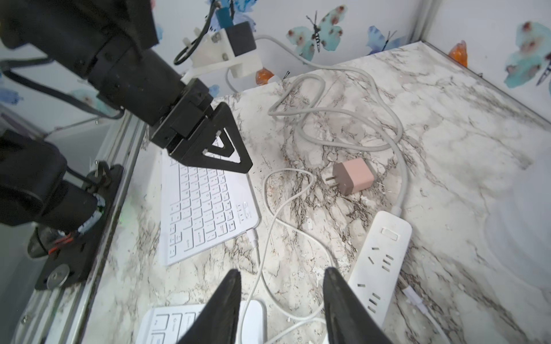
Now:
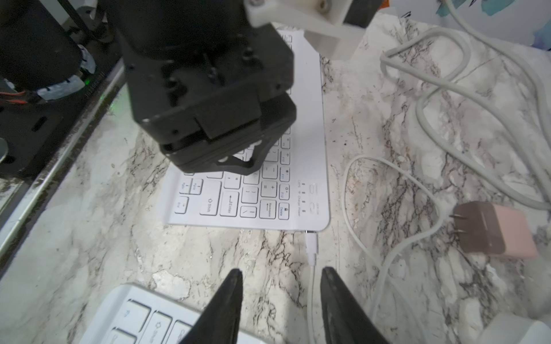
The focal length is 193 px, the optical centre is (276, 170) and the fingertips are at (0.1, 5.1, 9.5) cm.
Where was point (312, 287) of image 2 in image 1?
[258, 259]
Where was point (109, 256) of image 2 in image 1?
[139, 300]
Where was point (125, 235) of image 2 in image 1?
[145, 284]
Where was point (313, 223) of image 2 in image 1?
[250, 223]
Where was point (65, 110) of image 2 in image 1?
[94, 233]
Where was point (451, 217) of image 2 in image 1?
[328, 180]
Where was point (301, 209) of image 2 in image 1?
[241, 219]
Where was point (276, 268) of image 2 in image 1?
[236, 259]
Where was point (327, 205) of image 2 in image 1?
[255, 209]
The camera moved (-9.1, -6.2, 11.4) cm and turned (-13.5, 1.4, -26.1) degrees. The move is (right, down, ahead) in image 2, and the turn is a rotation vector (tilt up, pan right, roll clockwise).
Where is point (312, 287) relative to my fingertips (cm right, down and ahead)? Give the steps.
Same point in image 1: (258, 259)
Lens distortion: small
With the camera's turn undone = (258, 259) rotated by (13.5, -1.4, 26.1) degrees = (230, 194)
Shift in y = 194 - 287 = -93 px
Pixels from centre = 194 - 170 = 24 px
Depth = (focal length · move down - pixels from centre · move ahead) / shift = (193 · (-6.2) - 24 · 11.4) / (-93) = (-1196.6 - 273.6) / (-93) = -1470.2 / (-93) = 15.8 cm
Right of the camera ≈ 2.9 cm
Down from the camera ≈ 8.9 cm
Offset = (right, down, depth) - fingertips = (2.9, 8.9, 15.8) - (0.1, 5.1, 9.5) = (2.8, 3.8, 6.3) cm
Between the fingers? no
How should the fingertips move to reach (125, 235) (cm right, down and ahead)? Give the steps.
Same point in image 1: (145, 284)
Lens distortion: small, but non-square pixels can throw off triangulation
Depth by eye ≈ 16.0 cm
Right of the camera ≈ -12.6 cm
Down from the camera ≈ 5.0 cm
Offset = (right, down, depth) - fingertips = (-12.6, 5.0, 16.0) - (0.1, 5.1, 9.5) = (-12.7, -0.1, 6.5) cm
Between the fingers? no
